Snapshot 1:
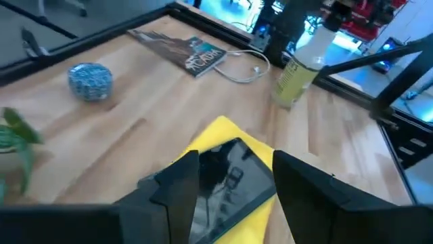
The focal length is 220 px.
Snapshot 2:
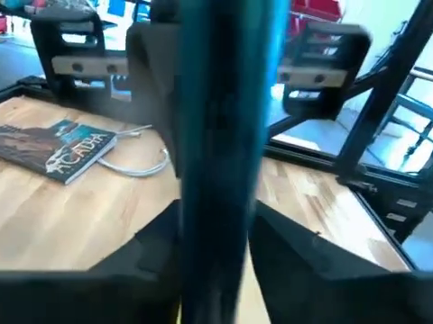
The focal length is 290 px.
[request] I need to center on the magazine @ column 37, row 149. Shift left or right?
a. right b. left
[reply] b
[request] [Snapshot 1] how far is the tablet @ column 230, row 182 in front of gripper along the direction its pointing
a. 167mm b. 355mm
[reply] a
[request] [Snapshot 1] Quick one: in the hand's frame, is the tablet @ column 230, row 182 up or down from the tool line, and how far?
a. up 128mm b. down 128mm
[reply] b
